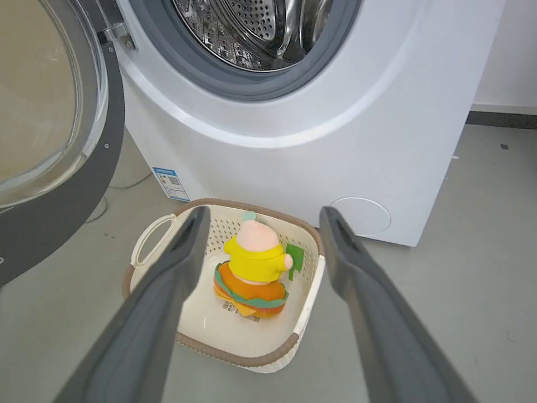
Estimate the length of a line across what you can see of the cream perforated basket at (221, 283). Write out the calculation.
Real span ≈ 24.9 cm
Edge pixels: (198, 351), (249, 205)
Apparent span = √((249 − 198)² + (351 − 205)²) = 155 px
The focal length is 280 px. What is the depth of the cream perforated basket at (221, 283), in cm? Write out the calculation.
Distance from the camera = focal length × real span ÷ apparent span = 280 × 24.9 ÷ 155 = 45.0 cm
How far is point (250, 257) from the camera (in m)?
0.462
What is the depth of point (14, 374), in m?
0.511
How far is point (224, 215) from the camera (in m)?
0.542
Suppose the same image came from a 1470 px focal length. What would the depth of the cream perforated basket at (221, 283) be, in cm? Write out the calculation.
Distance from the camera = focal length × real span ÷ apparent span = 1470 × 24.9 ÷ 155 = 236.1 cm
